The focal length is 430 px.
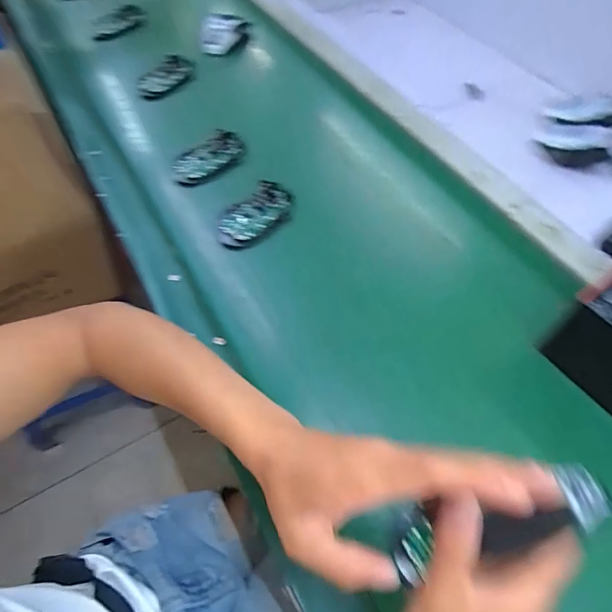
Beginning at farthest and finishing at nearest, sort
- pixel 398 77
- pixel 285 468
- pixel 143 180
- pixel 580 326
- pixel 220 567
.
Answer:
1. pixel 398 77
2. pixel 143 180
3. pixel 220 567
4. pixel 580 326
5. pixel 285 468

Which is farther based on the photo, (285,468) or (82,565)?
(82,565)

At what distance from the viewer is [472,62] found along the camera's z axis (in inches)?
41.37

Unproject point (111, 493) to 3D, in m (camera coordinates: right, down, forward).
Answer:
(-0.496, 0.479, 1.089)

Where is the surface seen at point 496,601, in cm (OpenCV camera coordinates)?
(10.6, 16.5, 23.2)

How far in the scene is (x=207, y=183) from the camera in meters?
0.612

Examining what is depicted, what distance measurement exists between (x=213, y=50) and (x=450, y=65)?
1.963ft

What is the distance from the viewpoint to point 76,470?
1.102m

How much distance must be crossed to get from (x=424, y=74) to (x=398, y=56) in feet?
0.314

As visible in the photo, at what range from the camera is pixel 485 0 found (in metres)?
1.276

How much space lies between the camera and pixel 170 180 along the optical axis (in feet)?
1.977

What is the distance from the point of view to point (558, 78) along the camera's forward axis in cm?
155.0

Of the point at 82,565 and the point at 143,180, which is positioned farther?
the point at 143,180

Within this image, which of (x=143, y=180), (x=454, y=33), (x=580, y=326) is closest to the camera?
(x=580, y=326)

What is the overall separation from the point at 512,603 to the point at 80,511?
1.127 m

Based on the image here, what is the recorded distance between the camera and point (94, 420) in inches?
45.19

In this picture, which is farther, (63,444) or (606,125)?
(63,444)

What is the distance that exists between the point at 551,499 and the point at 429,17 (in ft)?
3.354

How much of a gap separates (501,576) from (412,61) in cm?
109.7

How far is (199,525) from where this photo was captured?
19.77 inches

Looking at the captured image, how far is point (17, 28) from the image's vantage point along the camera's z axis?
83.9cm

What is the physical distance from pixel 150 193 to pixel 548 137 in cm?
61.9

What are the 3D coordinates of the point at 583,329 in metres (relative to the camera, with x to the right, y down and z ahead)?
(0.264, 0.022, 0.399)
